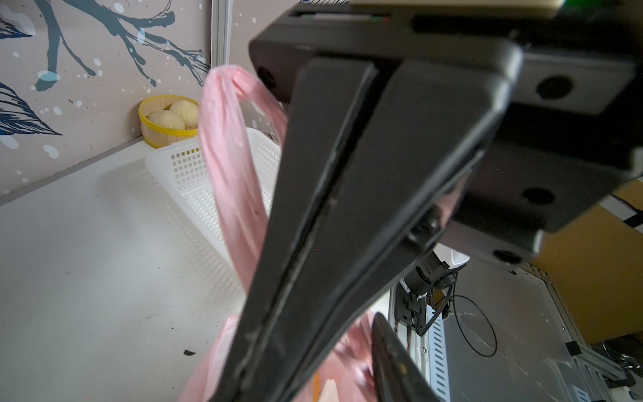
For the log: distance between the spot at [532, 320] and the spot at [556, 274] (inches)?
I get 11.6 inches.

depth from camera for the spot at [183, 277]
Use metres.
That's 0.398 metres.

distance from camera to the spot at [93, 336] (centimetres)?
31.1 centimetres or so.

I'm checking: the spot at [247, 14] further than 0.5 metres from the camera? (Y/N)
Y

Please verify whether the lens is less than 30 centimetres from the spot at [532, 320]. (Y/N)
N

